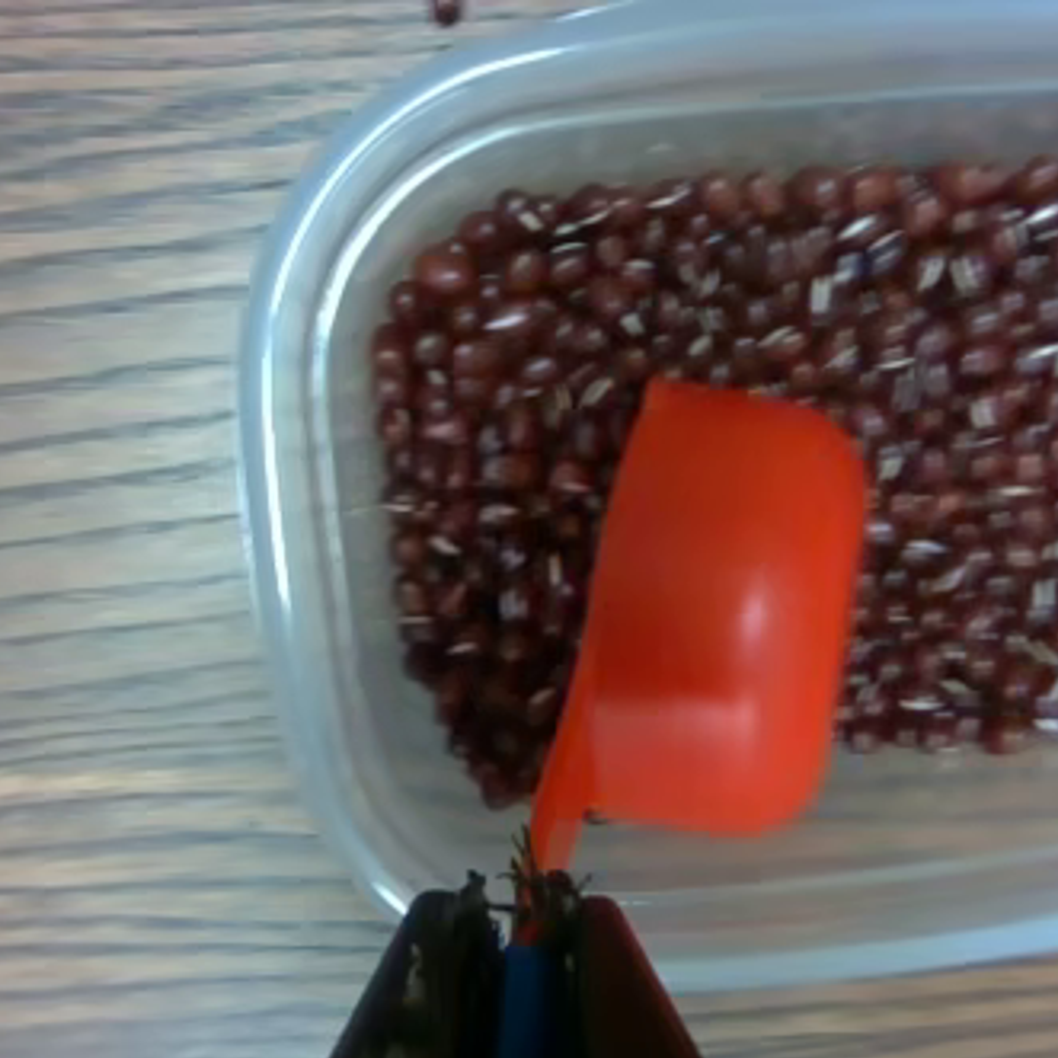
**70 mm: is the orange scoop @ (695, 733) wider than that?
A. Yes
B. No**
B. No

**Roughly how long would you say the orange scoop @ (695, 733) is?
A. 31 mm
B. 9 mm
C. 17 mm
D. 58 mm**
D. 58 mm

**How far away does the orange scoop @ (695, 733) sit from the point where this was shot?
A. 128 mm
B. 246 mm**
A. 128 mm

